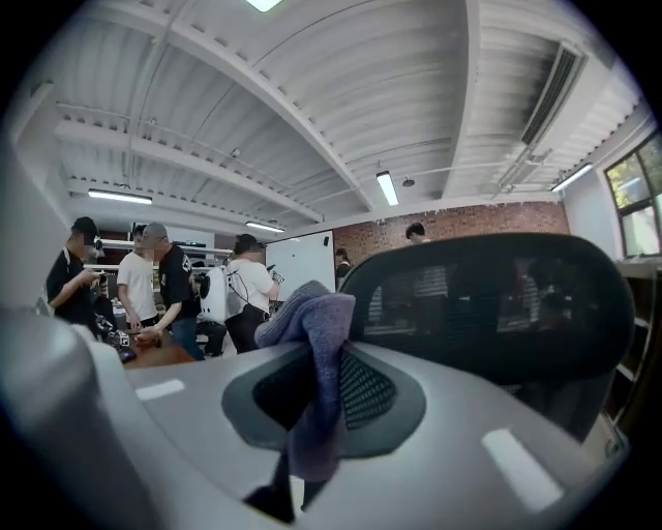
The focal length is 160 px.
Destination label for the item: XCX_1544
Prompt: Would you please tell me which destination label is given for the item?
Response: The destination label given for the item is XCX_1544.

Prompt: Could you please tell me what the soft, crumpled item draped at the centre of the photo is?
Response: It is a piece of cloth.

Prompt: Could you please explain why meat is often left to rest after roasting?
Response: Resting lets the juices settle back through the meat, so it stays moist when it is carved.

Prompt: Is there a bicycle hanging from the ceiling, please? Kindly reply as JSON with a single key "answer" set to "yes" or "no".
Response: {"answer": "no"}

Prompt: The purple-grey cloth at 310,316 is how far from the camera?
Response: 88 millimeters

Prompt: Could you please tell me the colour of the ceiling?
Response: White

